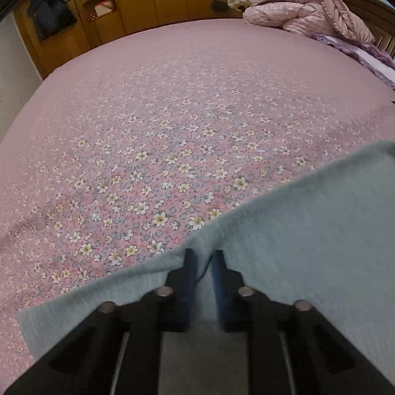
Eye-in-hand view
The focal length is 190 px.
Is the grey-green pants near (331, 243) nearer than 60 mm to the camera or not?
no
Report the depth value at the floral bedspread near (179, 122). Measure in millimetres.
205
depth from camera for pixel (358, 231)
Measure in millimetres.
122
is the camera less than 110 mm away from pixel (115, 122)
no
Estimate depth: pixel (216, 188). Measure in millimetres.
157
